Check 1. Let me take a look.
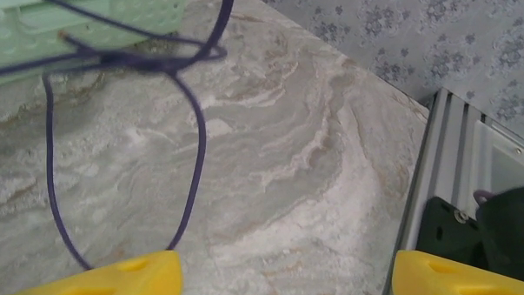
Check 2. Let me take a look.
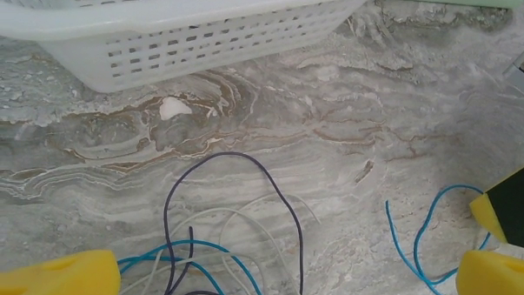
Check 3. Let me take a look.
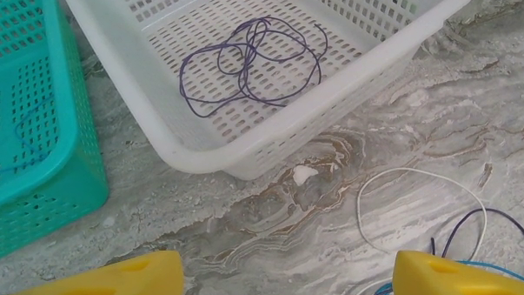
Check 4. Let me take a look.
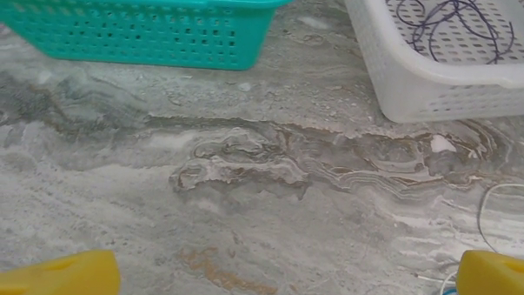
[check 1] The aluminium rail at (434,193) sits 33 centimetres from the gripper's fingertips.
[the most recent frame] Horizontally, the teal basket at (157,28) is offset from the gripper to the left.
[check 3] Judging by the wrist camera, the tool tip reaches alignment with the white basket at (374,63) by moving up.
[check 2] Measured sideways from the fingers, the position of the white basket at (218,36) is 4 centimetres left.
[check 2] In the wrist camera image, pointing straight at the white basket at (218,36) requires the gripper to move up.
